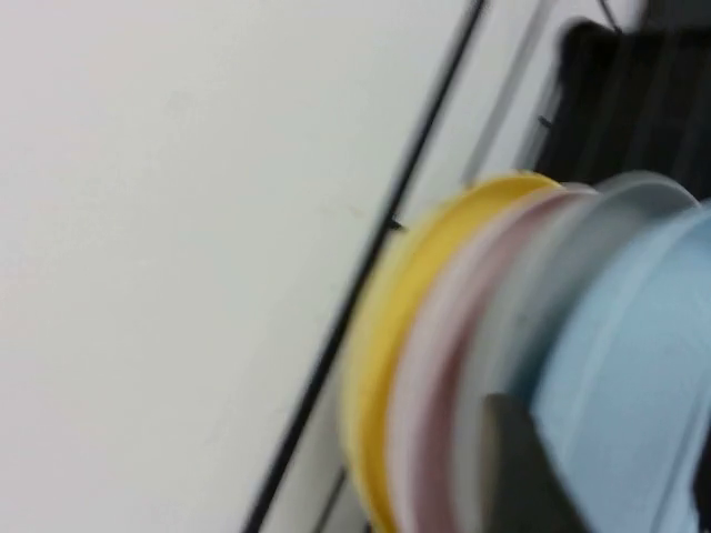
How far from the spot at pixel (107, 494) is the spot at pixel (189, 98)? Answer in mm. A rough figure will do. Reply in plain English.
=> Straight-line distance, the spot at pixel (189, 98) to the spot at pixel (107, 494): 190 mm.
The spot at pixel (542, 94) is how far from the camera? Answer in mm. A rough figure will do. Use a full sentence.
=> Judging by eye, the spot at pixel (542, 94) is 498 mm from the camera.
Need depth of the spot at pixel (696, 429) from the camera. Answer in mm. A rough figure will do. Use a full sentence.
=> Relative to the camera, the spot at pixel (696, 429) sits at a depth of 316 mm.
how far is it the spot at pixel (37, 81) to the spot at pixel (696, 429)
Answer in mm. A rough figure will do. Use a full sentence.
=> The spot at pixel (696, 429) lies at a distance from the spot at pixel (37, 81) of about 325 mm.
